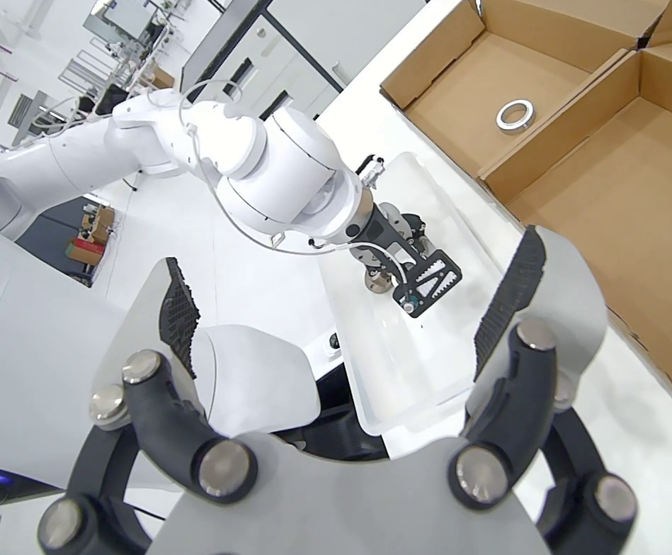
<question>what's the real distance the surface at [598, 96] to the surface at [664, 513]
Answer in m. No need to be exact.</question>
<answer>0.40 meters.</answer>
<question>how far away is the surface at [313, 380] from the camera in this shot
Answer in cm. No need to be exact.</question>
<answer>63 centimeters.</answer>
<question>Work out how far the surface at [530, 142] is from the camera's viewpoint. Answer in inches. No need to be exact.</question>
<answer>14 inches.</answer>
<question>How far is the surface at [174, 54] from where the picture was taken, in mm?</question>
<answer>4212 millimeters.</answer>
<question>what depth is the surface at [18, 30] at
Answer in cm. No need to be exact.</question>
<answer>471 centimeters.</answer>
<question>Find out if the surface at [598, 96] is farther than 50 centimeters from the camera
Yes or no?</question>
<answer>No.</answer>
